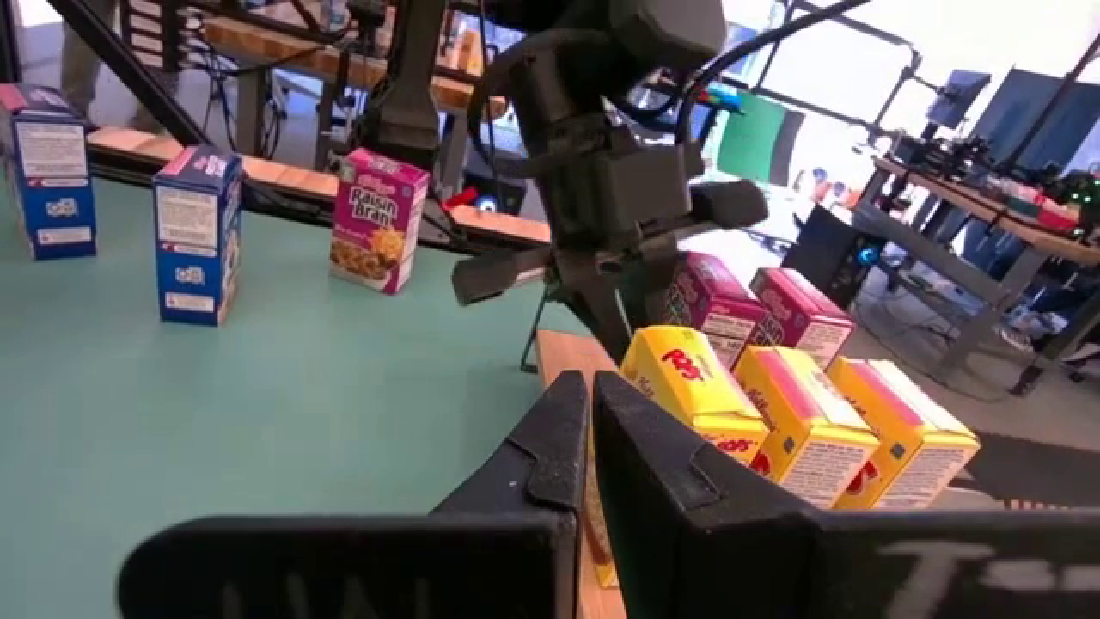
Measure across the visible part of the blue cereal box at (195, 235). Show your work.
Actual span ≈ 13.6 cm
Edges: (192, 323), (199, 146)
Apparent span = √((199 − 192)² + (323 − 146)²) = 177 px
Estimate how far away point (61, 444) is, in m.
0.322
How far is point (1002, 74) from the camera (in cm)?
352.2
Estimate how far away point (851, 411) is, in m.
0.276
